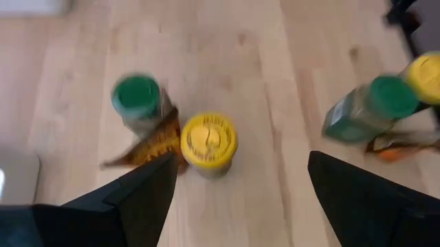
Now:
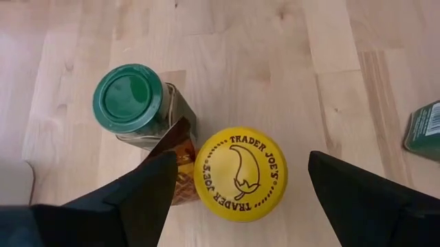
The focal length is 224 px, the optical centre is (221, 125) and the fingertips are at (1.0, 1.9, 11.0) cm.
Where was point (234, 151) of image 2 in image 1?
[205, 127]
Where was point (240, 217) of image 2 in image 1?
[209, 164]
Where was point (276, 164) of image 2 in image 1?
[230, 134]
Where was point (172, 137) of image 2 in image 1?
[165, 122]
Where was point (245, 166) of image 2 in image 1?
[211, 135]
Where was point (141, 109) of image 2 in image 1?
[145, 103]
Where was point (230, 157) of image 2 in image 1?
[203, 130]
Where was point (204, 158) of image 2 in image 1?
[187, 131]
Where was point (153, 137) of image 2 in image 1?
[150, 122]
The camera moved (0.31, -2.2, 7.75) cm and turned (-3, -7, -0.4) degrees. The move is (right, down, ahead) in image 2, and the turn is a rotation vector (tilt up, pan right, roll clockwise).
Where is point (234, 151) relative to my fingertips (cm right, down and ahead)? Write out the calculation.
Match in image 1: (205, 127)
Lens distortion: small
Corrected for the turn = (205, 127) rotated by (3, 7, 0.4) degrees = (232, 115)
Disparity in y = 115 - 151 = -36 px
Pixels from centre = 115 - 125 = -10 px
Depth = (focal length * move down - pixels from centre * move ahead) / disparity = (224 * (-2.2) - (-10) * 7.75) / (-36) = (-492.8 - (-77.5)) / (-36) = -415.3 / (-36) = 11.5 cm
Right of the camera = (x - centre x) * depth / focal length = (234 - 221) * 11.5 / 224 = 0.7 cm
Down from the camera = (y - centre y) * depth / focal length = (151 - 125) * 11.5 / 224 = 1.3 cm
Offset = (right, down, depth) - fingertips = (0.7, 1.3, 11.5) - (1.0, 1.9, 11.0) = (-0.3, -0.6, 0.5) cm
Between the fingers? maybe
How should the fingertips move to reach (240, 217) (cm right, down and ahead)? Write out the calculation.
Match in image 1: (209, 164)
Lens distortion: small
Corrected for the turn = (209, 164) rotated by (3, 7, 0.4) degrees = (236, 152)
Disparity in y = 152 - 217 = -65 px
Pixels from centre = 152 - 125 = 27 px
Depth = (focal length * move down - pixels from centre * move ahead) / disparity = (224 * (-2.2) - 27 * 7.75) / (-65) = (-492.8 - 209.25) / (-65) = -702.05 / (-65) = 10.8 cm
Right of the camera = (x - centre x) * depth / focal length = (240 - 221) * 10.8 / 224 = 0.9 cm
Down from the camera = (y - centre y) * depth / focal length = (217 - 125) * 10.8 / 224 = 4.4 cm
Offset = (right, down, depth) - fingertips = (0.9, 4.4, 10.8) - (1.0, 1.9, 11.0) = (-0.1, 2.5, -0.2) cm
Between the fingers? no
